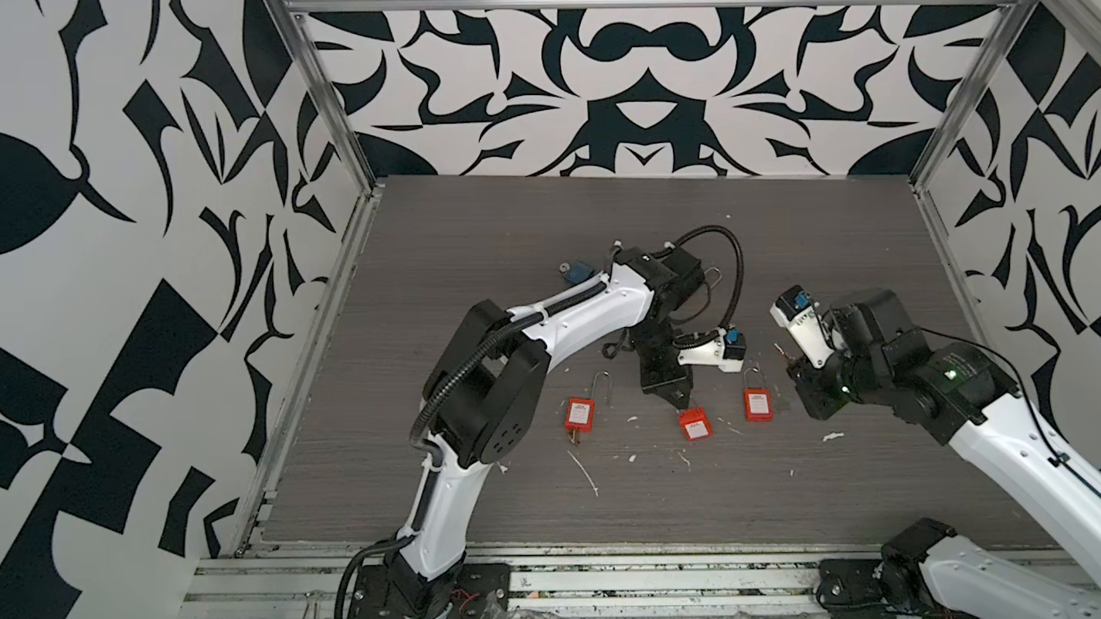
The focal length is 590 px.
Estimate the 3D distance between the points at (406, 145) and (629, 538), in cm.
87.6
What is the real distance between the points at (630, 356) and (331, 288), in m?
0.664
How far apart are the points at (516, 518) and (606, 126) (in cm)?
72.7
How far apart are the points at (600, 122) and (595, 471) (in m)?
0.663
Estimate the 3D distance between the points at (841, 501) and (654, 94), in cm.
76.3
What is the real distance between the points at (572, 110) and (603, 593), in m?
0.824
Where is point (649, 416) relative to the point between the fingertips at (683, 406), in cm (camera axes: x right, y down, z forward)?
-4.7, 3.3, 5.7
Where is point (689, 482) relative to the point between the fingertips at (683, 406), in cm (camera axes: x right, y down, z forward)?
0.8, 11.0, -0.5
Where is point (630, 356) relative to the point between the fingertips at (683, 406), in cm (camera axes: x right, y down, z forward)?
-7.9, -8.5, -6.5
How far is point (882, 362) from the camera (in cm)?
56.9
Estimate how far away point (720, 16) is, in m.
1.022
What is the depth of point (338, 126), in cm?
114.7
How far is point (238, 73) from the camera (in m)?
0.878
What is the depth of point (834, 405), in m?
0.682
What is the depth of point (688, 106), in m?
1.163
